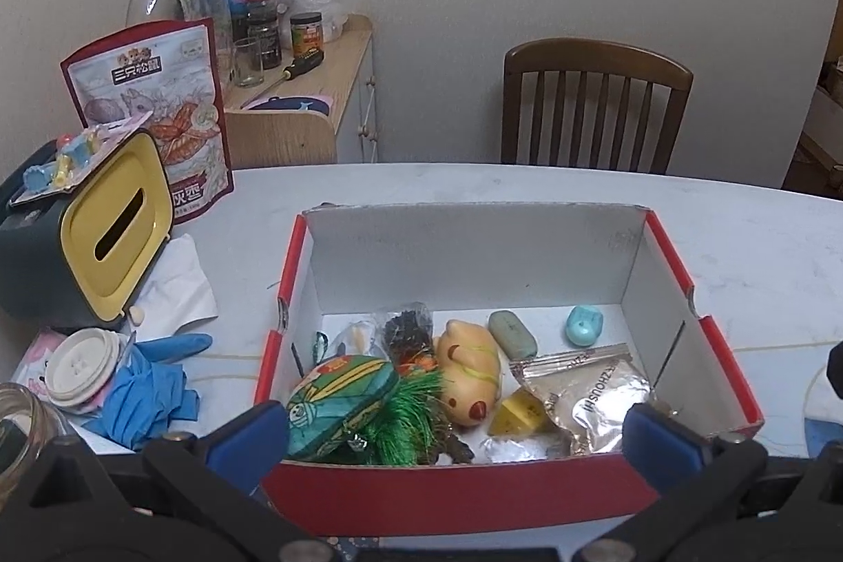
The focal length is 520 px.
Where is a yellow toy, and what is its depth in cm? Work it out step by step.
Pixel: (470, 379)
Edges: (463, 321), (476, 425)
Size in pixels = sqrt((476 - 463)^2 + (425 - 321)^2) = 105 px
Physical size ≈ 7.4 cm
Distance from the camera = focal length * physical size / size in pixels = 520 * 7.4 / 105 = 36.6 cm
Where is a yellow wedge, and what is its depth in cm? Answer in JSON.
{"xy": [516, 414], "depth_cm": 33.5}
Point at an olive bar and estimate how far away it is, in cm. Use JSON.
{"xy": [513, 334], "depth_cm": 41.0}
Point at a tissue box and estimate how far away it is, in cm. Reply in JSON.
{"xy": [116, 227], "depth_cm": 39.3}
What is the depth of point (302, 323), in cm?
34.5
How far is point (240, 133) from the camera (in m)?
0.602
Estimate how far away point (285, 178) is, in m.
0.608
